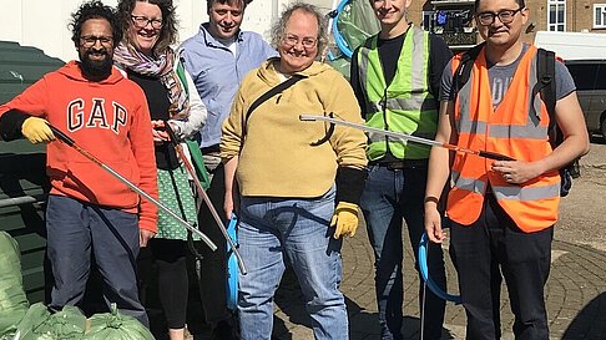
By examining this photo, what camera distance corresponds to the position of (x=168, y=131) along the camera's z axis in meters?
4.21

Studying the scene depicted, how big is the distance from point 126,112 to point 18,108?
442 mm

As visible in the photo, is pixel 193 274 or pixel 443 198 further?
pixel 193 274

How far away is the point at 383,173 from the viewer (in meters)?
4.22

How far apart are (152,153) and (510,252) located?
1.61 m

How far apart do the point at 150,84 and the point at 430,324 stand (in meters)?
1.78

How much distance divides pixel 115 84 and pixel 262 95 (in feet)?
2.12

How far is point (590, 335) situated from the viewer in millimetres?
5228

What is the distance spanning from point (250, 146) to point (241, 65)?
0.87 metres

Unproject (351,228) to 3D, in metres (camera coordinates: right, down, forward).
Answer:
(0.21, 0.26, 3.91)

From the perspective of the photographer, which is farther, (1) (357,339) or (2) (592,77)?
(2) (592,77)

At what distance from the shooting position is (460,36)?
50142 mm

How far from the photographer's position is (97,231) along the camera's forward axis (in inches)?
149

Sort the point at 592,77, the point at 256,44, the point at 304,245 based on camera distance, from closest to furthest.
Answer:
the point at 304,245
the point at 256,44
the point at 592,77

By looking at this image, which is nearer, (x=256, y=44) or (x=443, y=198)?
(x=443, y=198)

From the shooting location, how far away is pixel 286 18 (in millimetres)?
3982

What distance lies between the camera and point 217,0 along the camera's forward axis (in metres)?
4.55

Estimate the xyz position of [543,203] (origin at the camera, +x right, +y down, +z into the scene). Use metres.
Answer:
(0.96, 0.13, 3.55)

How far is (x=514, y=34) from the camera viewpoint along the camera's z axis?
352cm

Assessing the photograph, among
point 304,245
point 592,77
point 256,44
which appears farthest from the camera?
point 592,77

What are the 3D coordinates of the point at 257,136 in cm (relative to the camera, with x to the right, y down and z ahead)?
(-20, -15, 397)

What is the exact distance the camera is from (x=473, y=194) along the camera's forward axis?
3.64 meters

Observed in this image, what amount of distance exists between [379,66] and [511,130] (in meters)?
0.85
